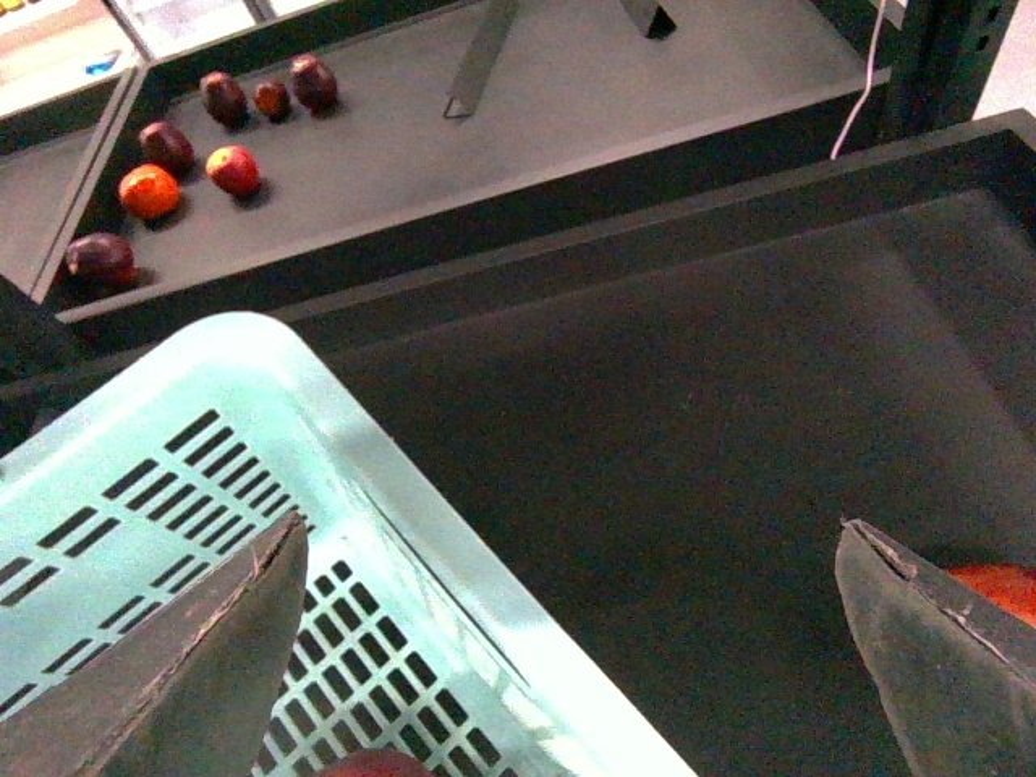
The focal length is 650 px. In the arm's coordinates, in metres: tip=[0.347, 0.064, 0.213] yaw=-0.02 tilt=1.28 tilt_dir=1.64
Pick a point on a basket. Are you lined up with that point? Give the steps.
Basket: at (426, 656)
Where the gripper would land if it went straight down: (654, 739)
Gap right in the picture ≈ -0.140 m
Gap up in the picture ≈ 0.092 m
Picture right, in the arm's axes = (cos(yaw), sin(yaw)) = (cos(-0.02), sin(-0.02)) = (1.000, -0.020)
Picture up, in the arm's axes = (-sin(yaw), cos(yaw)) = (0.020, 1.000)
Move = gap right · picture right + gap up · picture up = -0.140 · (1.000, -0.020) + 0.092 · (0.020, 1.000) = (-0.138, 0.095) m
New position = tip + move = (0.347, 0.064) + (-0.138, 0.095) = (0.209, 0.159) m
Length of the move = √((-0.138)² + 0.095²) = 0.168 m
Lined up (within 0.02 m)? 0.168 ≥ 0.02, so no
